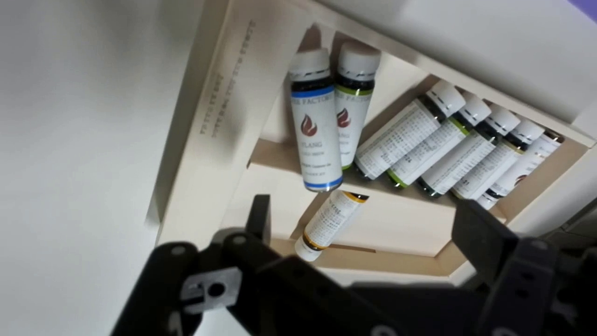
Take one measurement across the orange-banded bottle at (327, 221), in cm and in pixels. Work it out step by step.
Real span: about 2.3 cm
Edges: (316, 212), (339, 231)
Span in pixels = sqrt((339 - 316)^2 + (231 - 212)^2) = 30 px
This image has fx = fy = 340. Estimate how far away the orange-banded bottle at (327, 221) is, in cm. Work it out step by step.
Distance = focal length * real span / span in pixels = 340 * 2.3 / 30 = 26.1 cm
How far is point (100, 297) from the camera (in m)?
0.29
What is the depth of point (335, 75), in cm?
19.2
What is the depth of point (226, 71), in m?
0.16
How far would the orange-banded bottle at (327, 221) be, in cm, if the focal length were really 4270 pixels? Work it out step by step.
Distance = focal length * real span / span in pixels = 4270 * 2.3 / 30 = 327.4 cm
